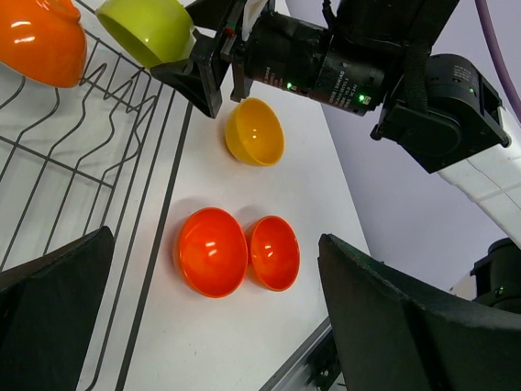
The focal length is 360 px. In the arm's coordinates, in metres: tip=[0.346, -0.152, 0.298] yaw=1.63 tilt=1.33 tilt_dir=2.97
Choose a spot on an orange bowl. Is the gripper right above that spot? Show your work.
Orange bowl: at (210, 254)
Spot straight below the gripper: (25, 288)
Offset right in the picture ≈ 0.215 m
Offset up in the picture ≈ 0.062 m
Picture right, in the arm's axes = (cos(yaw), sin(yaw)) = (cos(1.63), sin(1.63)) = (-0.059, 0.998)
Picture up, in the arm's axes = (-sin(yaw), cos(yaw)) = (-0.998, -0.059)
Move = offset right × picture right + offset up × picture up = 0.215 × (-0.059, 0.998) + 0.062 × (-0.998, -0.059) = (-0.075, 0.211) m
Goal = tip + move = (0.346, -0.152) + (-0.075, 0.211) = (0.271, 0.059) m
Distance to move = √((-0.075)² + 0.211²) = 0.224 m
Lined up (within 0.02 m)? 0.224 ≥ 0.02, so no
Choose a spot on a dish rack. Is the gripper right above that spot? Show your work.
Dish rack: at (41, 164)
Spot straight below the gripper: (25, 288)
Offset right in the picture ≈ -0.011 m (measured parallel to the ground, though from here the point appears right of the landing spot)
Offset up in the picture ≈ 0.127 m
Picture right, in the arm's axes = (cos(yaw), sin(yaw)) = (cos(1.63), sin(1.63)) = (-0.059, 0.998)
Picture up, in the arm's axes = (-sin(yaw), cos(yaw)) = (-0.998, -0.059)
Move = offset right × picture right + offset up × picture up = -0.011 × (-0.059, 0.998) + 0.127 × (-0.998, -0.059) = (-0.126, -0.018) m
Goal = tip + move = (0.346, -0.152) + (-0.126, -0.018) = (0.220, -0.170) m
Distance to move = √((-0.126)² + (-0.018)²) = 0.127 m
Lined up (within 0.02 m)? 0.127 ≥ 0.02, so no
